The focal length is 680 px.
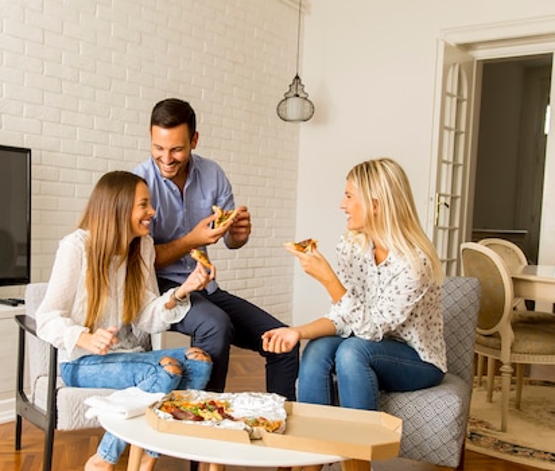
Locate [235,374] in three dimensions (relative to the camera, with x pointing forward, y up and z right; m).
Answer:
(3.95, -0.81, -0.25)

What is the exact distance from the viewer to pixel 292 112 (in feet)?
17.5

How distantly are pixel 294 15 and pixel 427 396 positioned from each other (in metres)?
4.20

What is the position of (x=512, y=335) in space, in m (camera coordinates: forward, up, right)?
(2.92, -0.44, 1.03)

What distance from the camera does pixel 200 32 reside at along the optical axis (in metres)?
4.76

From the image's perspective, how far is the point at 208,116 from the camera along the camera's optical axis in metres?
4.88

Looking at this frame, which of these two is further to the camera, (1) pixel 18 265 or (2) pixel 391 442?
(1) pixel 18 265

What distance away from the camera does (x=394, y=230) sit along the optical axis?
2.12 metres

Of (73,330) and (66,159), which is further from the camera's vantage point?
(66,159)

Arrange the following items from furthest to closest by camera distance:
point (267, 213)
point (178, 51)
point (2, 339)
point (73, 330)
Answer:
point (267, 213), point (178, 51), point (2, 339), point (73, 330)

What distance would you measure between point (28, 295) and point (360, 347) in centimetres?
115

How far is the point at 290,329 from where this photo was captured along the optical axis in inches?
83.4

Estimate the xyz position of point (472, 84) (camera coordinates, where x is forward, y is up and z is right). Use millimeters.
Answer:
(5247, 1165, 1499)

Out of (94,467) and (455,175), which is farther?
(455,175)

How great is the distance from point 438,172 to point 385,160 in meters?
3.02

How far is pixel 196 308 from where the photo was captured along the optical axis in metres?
2.36

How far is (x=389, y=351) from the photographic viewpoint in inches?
82.3

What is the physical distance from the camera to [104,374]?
2157mm

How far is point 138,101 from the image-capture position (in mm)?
4293

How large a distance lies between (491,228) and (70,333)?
619 cm

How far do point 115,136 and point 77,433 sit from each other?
1883mm

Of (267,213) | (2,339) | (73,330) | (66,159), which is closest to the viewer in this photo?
(73,330)

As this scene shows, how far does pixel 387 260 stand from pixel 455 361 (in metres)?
0.51
